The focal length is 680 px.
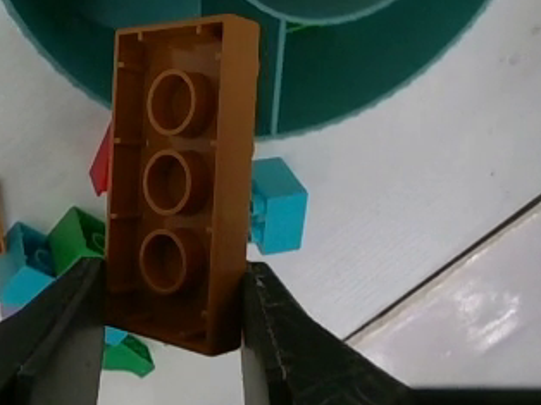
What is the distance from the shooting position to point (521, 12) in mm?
329

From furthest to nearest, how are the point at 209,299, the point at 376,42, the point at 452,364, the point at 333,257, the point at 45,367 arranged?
the point at 452,364, the point at 333,257, the point at 376,42, the point at 209,299, the point at 45,367

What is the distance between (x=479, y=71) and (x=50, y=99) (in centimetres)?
20.5

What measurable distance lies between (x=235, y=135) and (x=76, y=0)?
0.395 ft

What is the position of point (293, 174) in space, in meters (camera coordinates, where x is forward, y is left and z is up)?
(0.330, -0.011, 0.013)

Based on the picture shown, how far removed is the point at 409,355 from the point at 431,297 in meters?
0.049

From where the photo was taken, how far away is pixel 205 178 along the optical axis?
13.2 centimetres

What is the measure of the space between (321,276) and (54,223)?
6.05 inches

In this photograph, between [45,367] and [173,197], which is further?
[173,197]

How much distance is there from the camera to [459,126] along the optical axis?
35.5 centimetres

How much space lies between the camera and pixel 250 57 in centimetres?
12.8

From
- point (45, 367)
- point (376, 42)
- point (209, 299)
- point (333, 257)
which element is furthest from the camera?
point (333, 257)

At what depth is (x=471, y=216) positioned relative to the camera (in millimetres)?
399

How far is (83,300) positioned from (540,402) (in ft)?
0.313

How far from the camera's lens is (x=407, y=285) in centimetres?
41.4

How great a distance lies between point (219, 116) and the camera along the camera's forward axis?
12.5 cm

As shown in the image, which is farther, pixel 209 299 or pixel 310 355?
pixel 209 299

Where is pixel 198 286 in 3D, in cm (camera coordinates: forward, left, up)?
(13.9, 1.5, -1.7)

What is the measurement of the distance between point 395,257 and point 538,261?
4.21 inches

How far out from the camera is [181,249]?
132 millimetres

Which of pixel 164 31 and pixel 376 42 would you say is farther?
pixel 376 42

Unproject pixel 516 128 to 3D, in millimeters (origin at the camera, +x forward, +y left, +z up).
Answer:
(372, -129, 39)

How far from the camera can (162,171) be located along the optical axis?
5.44 inches
